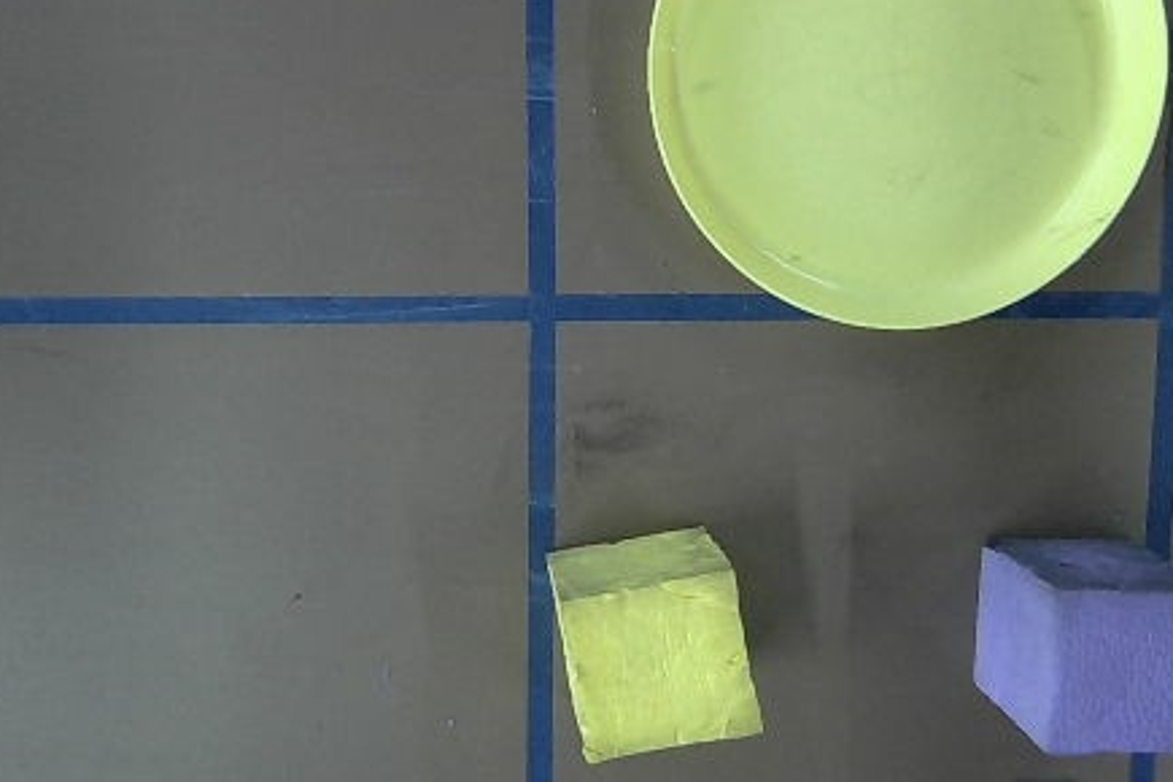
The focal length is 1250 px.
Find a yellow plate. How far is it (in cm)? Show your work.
Pixel: (907, 63)
Edge pixels: (648, 62), (1166, 62)
Size in pixels = 1166 - 648 = 518 px
Physical size ≈ 18.7 cm
Distance = focal length * physical size / size in pixels = 1250 * 18.7 / 518 = 45.1 cm
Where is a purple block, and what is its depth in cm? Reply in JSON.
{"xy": [1098, 635], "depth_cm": 42.0}
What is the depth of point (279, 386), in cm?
46.6
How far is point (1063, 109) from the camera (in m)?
0.458
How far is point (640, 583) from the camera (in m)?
0.421
